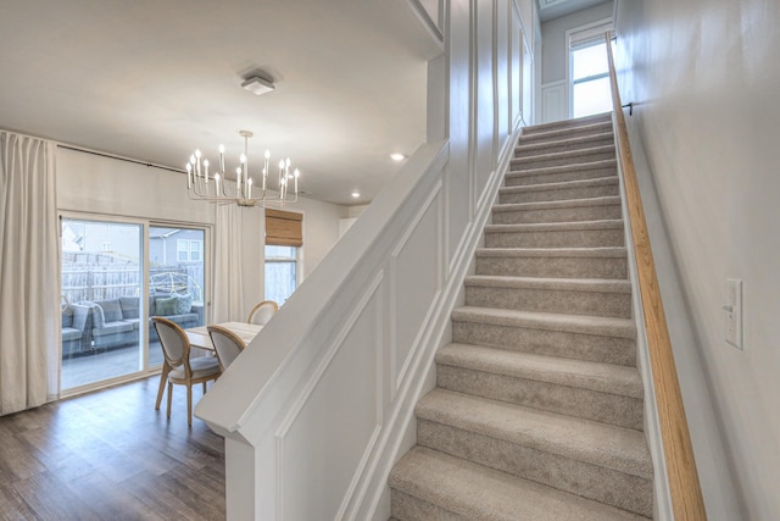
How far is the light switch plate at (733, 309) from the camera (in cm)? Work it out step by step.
Endpoints: (732, 278), (732, 346)
True span ≈ 13.0 cm
Span in the image = 346 − 278 = 68 px
Focal length ≈ 370 px
Depth = focal length × true span ÷ span in the image = 370 × 13.0 ÷ 68 = 70.7 cm
